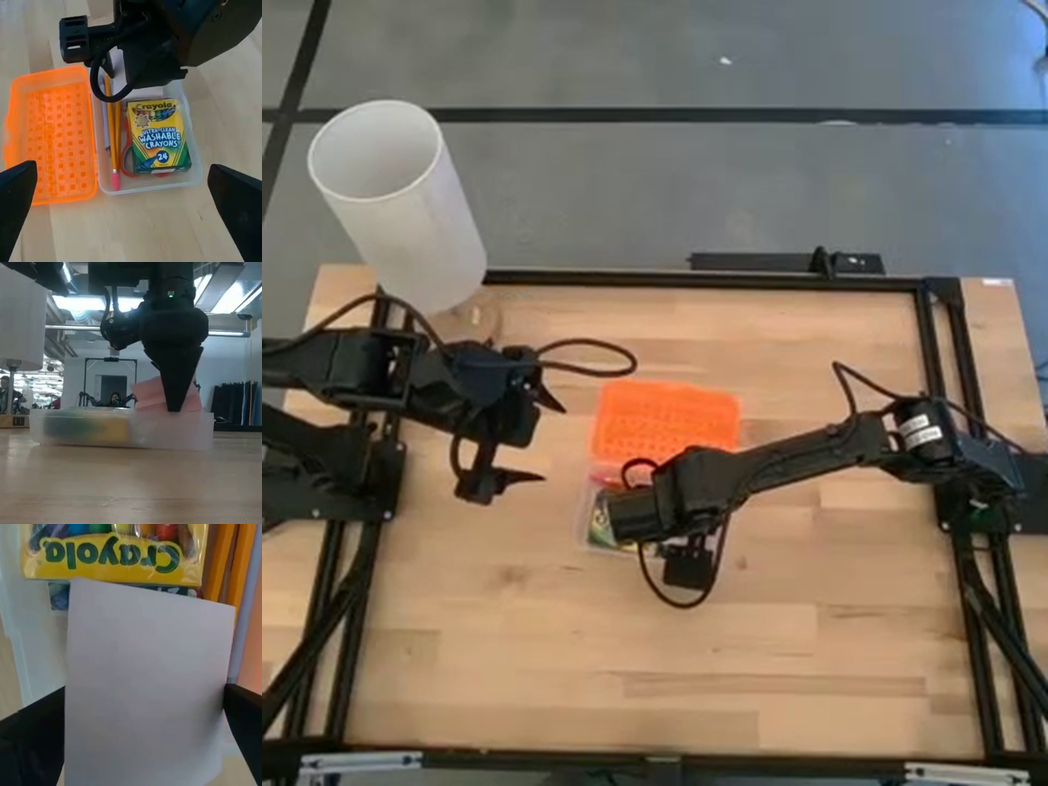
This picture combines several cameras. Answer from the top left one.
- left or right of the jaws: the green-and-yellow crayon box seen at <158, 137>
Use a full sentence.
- From the hand's current position, the green-and-yellow crayon box seen at <158, 137> is to the right.
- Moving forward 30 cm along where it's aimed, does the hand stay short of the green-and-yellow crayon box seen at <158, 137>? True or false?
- False.
